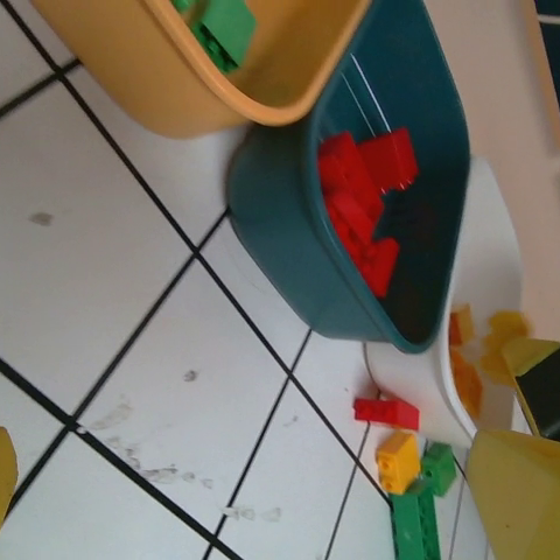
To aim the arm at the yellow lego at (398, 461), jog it 11.8 cm to the right and 19.6 cm down.
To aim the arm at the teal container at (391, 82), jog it 12.4 cm to the right and 5.3 cm up.
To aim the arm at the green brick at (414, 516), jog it 13.1 cm to the right and 23.3 cm down.
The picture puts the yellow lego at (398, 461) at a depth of 33.8 cm.
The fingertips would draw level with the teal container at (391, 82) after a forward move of 33.8 cm.
